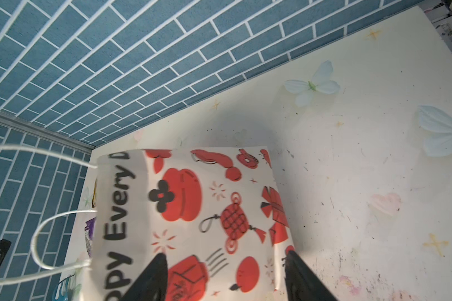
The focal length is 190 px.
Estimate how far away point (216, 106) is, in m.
0.54
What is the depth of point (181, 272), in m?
0.19
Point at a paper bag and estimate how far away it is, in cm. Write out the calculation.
Location: (189, 204)
Endpoints: (94, 233), (288, 228)
Span in pixels = √((288 − 94)² + (233 − 228)²) = 194 px
Physical span ≈ 24.0 cm
Distance from the camera = focal length × physical span ÷ span in pixels = 190 × 24.0 ÷ 194 = 23.5 cm
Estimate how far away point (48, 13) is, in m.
0.38
